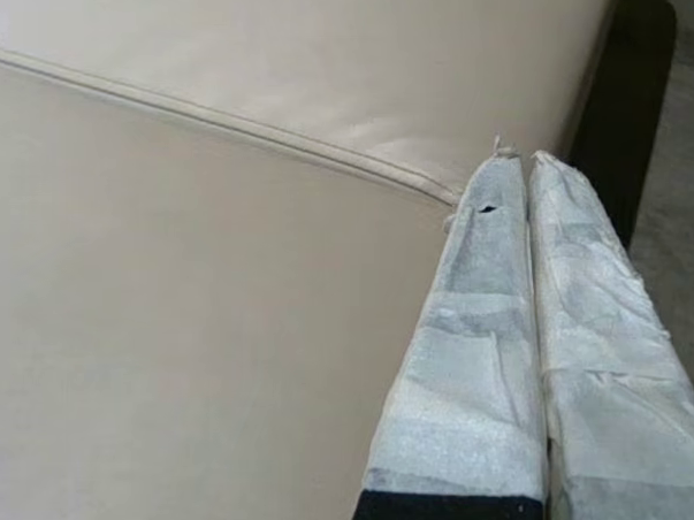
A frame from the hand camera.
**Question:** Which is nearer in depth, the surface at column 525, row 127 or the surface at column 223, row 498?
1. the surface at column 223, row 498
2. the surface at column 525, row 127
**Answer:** 1. the surface at column 223, row 498

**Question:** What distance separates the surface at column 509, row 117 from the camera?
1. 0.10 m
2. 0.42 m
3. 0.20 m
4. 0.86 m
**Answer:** 2. 0.42 m

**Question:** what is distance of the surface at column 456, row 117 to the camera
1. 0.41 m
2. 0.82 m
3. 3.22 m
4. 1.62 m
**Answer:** 1. 0.41 m

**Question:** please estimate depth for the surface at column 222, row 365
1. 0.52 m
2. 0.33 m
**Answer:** 2. 0.33 m

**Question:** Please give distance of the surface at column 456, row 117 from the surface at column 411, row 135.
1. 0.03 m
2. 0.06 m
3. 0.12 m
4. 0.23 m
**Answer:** 1. 0.03 m

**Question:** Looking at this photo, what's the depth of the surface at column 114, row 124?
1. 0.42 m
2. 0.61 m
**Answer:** 1. 0.42 m

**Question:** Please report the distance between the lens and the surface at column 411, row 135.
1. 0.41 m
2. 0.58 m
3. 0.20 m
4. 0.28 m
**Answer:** 1. 0.41 m

